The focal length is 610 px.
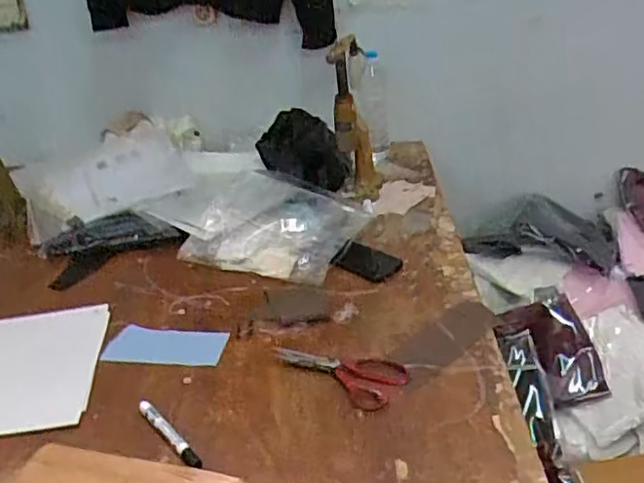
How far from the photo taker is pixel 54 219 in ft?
4.11

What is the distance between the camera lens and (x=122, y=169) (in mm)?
1304

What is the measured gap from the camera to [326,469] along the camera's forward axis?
2.380 ft

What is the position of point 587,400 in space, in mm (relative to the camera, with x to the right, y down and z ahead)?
(583, 350, 1349)

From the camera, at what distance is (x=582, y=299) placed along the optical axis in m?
1.48

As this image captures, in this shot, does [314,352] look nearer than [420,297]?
Yes

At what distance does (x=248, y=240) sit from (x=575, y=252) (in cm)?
87.2

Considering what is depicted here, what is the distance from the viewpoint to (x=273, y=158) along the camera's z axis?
1.31 metres

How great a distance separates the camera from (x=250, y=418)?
0.81 meters

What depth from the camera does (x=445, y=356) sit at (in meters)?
0.88

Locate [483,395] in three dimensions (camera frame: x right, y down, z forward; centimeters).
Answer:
(21.4, 20.4, 81.1)

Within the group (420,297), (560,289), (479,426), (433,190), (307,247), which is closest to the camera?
(479,426)

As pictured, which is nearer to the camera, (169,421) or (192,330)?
(169,421)

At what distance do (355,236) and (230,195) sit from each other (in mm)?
253

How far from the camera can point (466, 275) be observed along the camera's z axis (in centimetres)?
106.7

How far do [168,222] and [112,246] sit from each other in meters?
0.12

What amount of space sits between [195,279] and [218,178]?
268 mm

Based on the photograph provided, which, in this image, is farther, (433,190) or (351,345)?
(433,190)

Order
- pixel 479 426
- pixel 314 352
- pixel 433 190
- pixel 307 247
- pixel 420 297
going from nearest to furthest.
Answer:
1. pixel 479 426
2. pixel 314 352
3. pixel 420 297
4. pixel 307 247
5. pixel 433 190

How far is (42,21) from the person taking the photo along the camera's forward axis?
146.4cm

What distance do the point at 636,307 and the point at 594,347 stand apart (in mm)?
150

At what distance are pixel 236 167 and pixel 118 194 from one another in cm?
25.2

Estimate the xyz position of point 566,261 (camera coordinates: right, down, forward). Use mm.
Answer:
(610, 50, 1530)
